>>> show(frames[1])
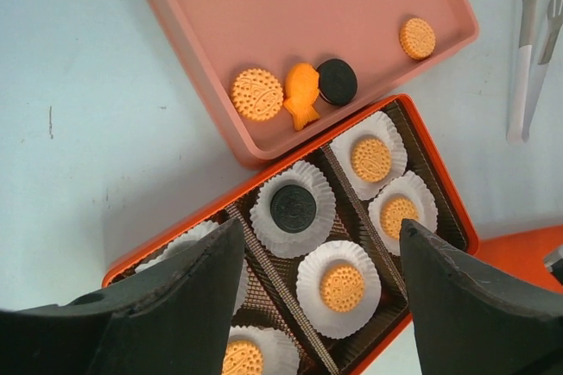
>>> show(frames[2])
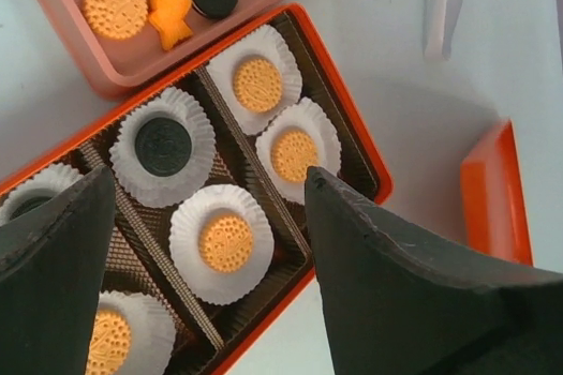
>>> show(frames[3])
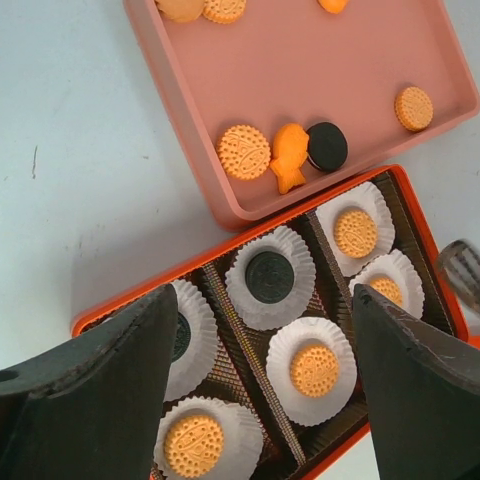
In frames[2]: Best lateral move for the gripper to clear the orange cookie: right.
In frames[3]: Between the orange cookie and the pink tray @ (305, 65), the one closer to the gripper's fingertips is the orange cookie.
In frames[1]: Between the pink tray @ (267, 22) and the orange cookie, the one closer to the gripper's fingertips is the orange cookie.
